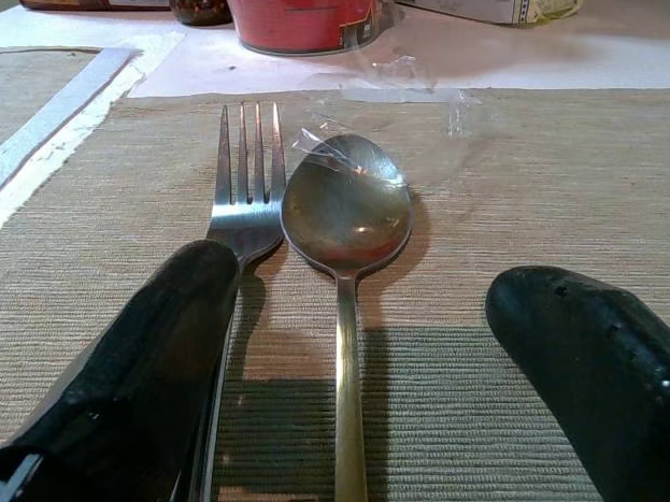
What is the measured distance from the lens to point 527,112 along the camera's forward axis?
208mm

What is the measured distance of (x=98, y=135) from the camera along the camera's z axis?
0.205 meters

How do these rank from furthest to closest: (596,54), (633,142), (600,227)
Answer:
(596,54), (633,142), (600,227)

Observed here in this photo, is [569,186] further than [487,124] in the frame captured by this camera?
No

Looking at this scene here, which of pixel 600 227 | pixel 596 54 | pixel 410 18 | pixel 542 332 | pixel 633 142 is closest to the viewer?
pixel 542 332

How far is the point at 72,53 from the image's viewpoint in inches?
11.96

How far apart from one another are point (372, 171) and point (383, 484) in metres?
0.096

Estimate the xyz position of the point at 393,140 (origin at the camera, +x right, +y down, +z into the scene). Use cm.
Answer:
(2.5, -4.8, 18.8)

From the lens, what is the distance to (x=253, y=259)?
5.18 inches

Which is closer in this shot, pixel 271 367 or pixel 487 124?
pixel 271 367

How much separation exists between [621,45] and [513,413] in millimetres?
293

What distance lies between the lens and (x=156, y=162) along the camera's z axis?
182 mm

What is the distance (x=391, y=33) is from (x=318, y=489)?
31.8 cm

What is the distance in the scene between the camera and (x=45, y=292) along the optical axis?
12.7 centimetres

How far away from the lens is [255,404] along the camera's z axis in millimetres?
98

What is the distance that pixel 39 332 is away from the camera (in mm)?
116

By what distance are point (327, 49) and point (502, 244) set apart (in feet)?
0.695

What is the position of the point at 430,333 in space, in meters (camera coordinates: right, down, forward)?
(0.024, 0.021, 0.111)

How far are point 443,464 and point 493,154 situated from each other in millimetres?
129

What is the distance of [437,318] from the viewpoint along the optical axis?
0.115 metres

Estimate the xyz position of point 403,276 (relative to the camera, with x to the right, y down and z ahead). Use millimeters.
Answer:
(20, 7, 126)

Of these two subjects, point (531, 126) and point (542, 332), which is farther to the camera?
point (531, 126)
